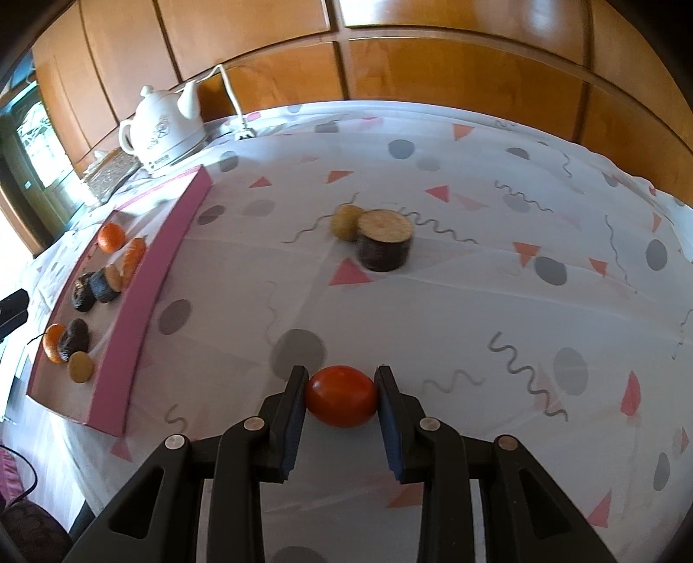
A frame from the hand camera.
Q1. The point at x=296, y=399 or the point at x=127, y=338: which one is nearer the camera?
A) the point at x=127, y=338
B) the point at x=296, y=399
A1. B) the point at x=296, y=399

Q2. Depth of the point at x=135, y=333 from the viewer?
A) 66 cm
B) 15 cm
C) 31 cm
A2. B) 15 cm

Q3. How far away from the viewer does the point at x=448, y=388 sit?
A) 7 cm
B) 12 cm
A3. B) 12 cm

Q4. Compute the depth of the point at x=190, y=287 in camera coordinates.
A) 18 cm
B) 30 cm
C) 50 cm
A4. A) 18 cm

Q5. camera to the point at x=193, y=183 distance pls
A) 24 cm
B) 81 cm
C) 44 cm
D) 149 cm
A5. A) 24 cm

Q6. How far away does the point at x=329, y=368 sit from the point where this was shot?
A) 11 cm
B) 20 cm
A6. A) 11 cm

